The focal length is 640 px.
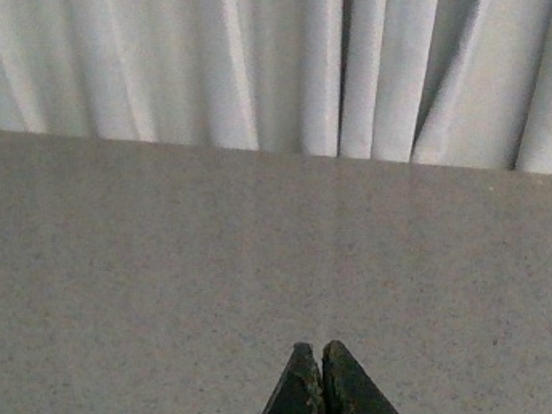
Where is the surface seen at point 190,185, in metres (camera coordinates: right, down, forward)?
(-0.085, -0.021, 0.631)

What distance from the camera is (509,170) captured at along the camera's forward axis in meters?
0.631

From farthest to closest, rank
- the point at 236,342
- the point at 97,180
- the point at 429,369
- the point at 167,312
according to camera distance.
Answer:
the point at 97,180 > the point at 167,312 > the point at 236,342 > the point at 429,369

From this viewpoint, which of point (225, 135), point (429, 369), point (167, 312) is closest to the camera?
point (429, 369)

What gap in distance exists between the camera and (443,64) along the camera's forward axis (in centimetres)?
58.9

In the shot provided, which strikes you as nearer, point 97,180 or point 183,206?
point 183,206

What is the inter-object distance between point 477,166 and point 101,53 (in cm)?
40.7

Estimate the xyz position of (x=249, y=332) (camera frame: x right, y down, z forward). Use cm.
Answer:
(-1.9, 8.8, 44.6)

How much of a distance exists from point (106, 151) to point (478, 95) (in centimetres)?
39.1

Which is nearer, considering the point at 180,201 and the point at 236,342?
the point at 236,342

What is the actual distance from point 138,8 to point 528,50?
1.253 ft

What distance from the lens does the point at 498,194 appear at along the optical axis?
59.4cm

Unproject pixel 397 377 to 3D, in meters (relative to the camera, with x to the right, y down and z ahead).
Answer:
(0.077, 0.109, 0.406)

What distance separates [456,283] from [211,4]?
341mm

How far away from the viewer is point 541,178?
2.024 feet

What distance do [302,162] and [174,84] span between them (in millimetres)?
167

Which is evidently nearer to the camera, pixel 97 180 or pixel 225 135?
pixel 97 180

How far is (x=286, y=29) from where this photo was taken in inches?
24.92

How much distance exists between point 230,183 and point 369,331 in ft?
0.799

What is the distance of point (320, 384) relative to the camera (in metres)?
0.087

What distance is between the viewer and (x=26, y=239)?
55.5 centimetres

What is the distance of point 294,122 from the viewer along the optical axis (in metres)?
0.685

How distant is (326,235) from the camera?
54.8 cm
